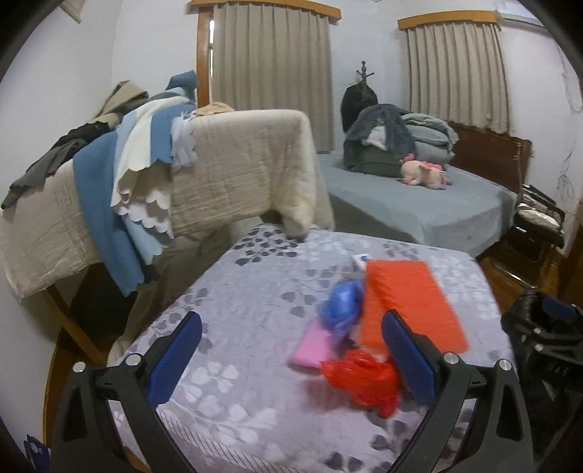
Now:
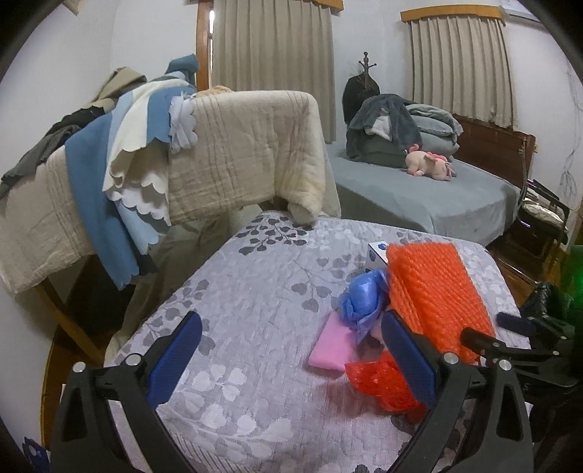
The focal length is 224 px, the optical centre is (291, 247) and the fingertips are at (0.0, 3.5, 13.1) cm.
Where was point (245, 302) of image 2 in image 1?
[240, 308]
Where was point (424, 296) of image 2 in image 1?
[394, 305]
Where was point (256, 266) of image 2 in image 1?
[251, 276]
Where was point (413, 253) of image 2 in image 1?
[384, 267]
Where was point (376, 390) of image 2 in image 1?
[349, 386]
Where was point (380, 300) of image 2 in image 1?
[357, 307]
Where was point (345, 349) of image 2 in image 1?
[324, 349]
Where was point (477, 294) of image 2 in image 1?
[448, 303]
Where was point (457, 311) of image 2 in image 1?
[426, 318]
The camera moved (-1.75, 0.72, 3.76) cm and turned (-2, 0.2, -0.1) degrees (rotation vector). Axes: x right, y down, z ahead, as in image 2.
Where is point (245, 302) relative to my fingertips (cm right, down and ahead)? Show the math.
Match in image 1: (240, 308)
Lens distortion: small
Without the rotation = (240, 308) rotated by (2, -0.2, 0.1) degrees = (240, 300)
Shift in x = 240 - 245 = -5 px, too small to triangulate
Estimated depth ≈ 29.9 cm
Right of the camera ≈ -6.3 cm
Down from the camera ≈ 7.5 cm
From the fingertips = (right, down, depth) - fingertips = (-6.3, 7.5, 29.9) - (0.0, 3.5, 13.1) = (-6.3, 4.0, 16.8) cm
Between the fingers? no
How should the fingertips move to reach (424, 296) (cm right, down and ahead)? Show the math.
Match in image 1: (394, 305)
Lens distortion: too large to triangulate
Estimated depth ≈ 18.0 cm
Right of the camera ≈ 12.5 cm
Down from the camera ≈ 4.6 cm
From the fingertips = (right, down, depth) - fingertips = (12.5, 4.6, 18.0) - (0.0, 3.5, 13.1) = (12.5, 1.1, 4.9) cm
Between the fingers? no
